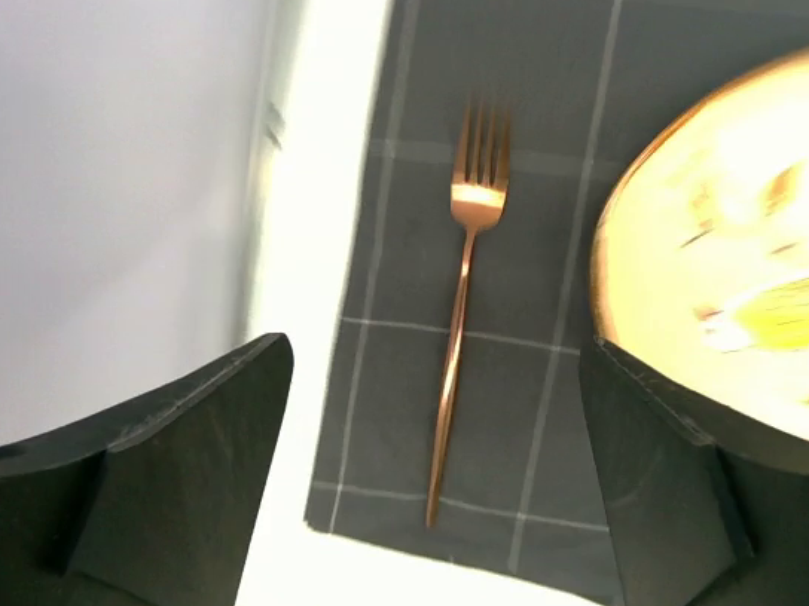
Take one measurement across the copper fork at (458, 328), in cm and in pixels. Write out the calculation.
Real span ≈ 22.2 cm
Edge pixels: (430, 526), (489, 112)
Span in pixels = sqrt((489 - 430)^2 + (526 - 112)^2) = 418 px
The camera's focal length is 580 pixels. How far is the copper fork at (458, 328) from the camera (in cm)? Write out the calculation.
Depth = focal length * real span / span in pixels = 580 * 22.2 / 418 = 30.8 cm
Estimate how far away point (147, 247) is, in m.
0.276
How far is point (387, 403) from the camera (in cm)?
31.2
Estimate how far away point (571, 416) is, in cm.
30.0
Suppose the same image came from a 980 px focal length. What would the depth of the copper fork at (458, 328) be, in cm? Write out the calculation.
Depth = focal length * real span / span in pixels = 980 * 22.2 / 418 = 52.0 cm
